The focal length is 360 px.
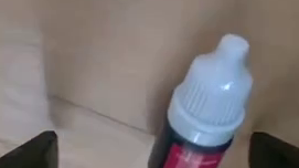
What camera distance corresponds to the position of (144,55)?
0.282 ft

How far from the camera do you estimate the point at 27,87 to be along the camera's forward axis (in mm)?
93

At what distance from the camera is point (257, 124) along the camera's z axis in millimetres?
103

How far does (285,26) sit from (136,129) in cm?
4.9

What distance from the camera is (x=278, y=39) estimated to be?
3.28 inches

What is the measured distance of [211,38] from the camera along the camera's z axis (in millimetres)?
83

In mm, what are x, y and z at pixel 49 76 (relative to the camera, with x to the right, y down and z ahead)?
(-26, -2, 90)

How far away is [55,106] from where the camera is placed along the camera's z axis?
0.10m

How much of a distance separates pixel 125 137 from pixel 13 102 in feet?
0.11

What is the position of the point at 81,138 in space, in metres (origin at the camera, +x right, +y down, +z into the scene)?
(-0.021, 0.017, 0.107)

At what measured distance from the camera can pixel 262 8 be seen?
0.255 feet

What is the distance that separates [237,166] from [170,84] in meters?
0.04

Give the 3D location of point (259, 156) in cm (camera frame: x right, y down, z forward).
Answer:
(3.0, 1.9, 9.8)

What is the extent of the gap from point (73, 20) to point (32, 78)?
0.02 metres

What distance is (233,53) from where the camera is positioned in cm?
7.6

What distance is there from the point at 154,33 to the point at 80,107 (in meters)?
0.03

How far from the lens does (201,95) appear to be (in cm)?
7.8
